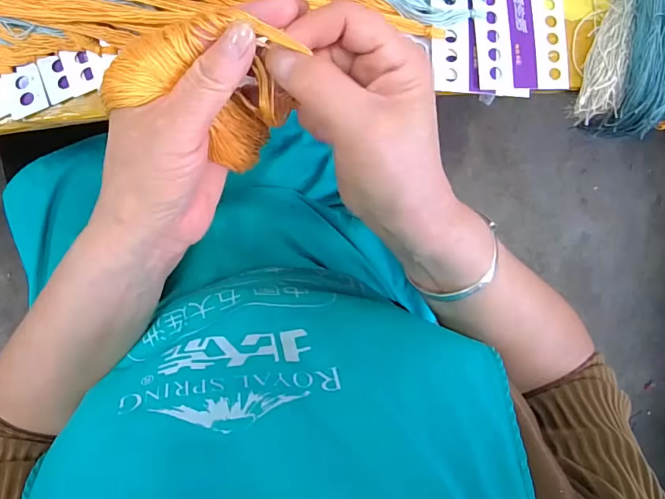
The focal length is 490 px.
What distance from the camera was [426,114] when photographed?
0.22 meters

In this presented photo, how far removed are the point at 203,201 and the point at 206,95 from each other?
0.207ft

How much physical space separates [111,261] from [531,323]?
0.811 feet

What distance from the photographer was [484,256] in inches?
10.51

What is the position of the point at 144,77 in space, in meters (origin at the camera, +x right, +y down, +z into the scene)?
(-0.085, -0.077, 0.198)

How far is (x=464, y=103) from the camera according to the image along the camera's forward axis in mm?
995

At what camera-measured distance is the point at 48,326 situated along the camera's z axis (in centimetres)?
24.2

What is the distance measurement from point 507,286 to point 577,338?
0.280 feet

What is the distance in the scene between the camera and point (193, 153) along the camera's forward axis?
0.21 metres

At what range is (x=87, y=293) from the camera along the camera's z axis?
230mm

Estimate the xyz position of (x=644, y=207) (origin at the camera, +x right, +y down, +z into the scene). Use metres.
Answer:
(0.851, -0.079, 1.111)

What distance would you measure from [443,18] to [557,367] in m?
0.25

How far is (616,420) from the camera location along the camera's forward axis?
0.27m

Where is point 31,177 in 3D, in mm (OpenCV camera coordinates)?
(-322, -71, 444)

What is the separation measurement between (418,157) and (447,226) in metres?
0.04

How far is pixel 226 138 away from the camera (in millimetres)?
243

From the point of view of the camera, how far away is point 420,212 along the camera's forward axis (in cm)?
23.7

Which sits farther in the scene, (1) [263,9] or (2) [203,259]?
(2) [203,259]

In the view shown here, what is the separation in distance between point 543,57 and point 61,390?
1.324 ft
